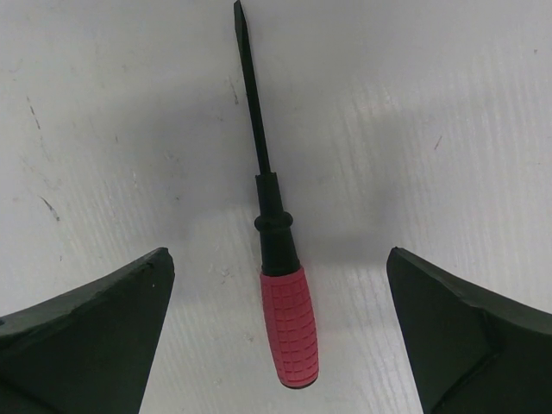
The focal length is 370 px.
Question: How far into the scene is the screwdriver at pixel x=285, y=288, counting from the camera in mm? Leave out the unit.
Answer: 156

